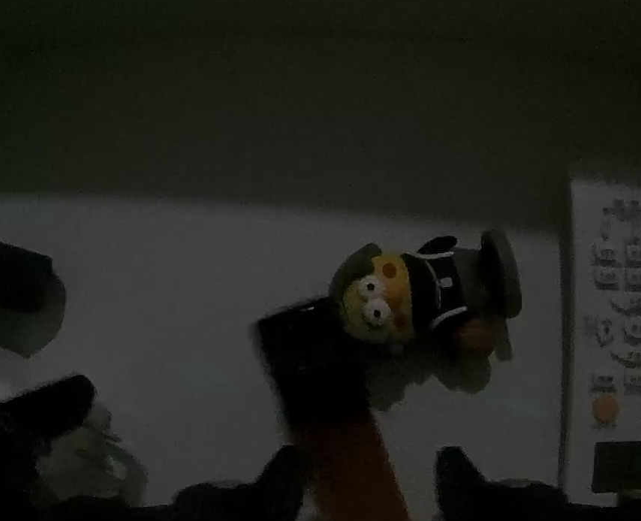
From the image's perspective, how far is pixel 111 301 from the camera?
0.753ft

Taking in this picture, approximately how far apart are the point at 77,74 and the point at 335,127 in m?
0.14

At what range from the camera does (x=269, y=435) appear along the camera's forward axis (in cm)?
20.6

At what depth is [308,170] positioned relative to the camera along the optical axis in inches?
8.94

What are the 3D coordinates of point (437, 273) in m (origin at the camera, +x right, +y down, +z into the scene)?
(0.038, 0.004, 0.180)

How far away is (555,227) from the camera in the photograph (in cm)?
20.5

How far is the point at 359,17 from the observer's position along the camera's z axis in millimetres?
224

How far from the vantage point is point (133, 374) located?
0.22 m

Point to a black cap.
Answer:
[313,341]

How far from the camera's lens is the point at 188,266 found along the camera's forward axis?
0.23m

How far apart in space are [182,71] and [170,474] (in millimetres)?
180

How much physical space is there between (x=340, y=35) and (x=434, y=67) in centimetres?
4.5

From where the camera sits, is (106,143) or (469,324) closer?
(469,324)

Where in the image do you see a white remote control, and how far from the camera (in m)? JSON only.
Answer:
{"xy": [631, 333], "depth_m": 0.173}

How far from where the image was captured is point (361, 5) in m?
0.22

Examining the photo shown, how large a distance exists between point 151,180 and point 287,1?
0.10 m

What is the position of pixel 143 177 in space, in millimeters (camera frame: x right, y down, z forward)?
(-79, -38, 240)
